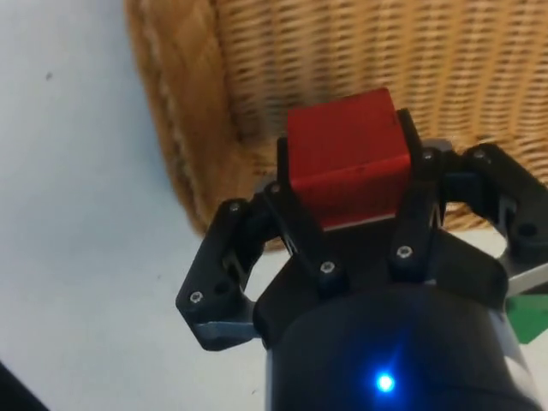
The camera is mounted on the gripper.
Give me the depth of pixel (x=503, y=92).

Around 30.7 centimeters

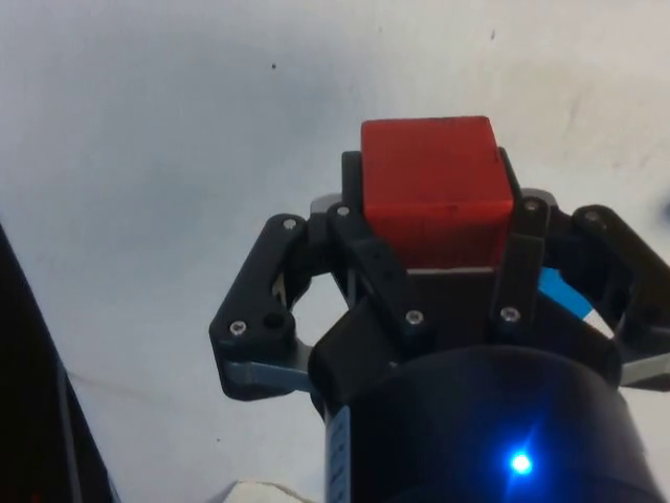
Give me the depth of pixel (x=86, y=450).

Around 62.9 centimeters

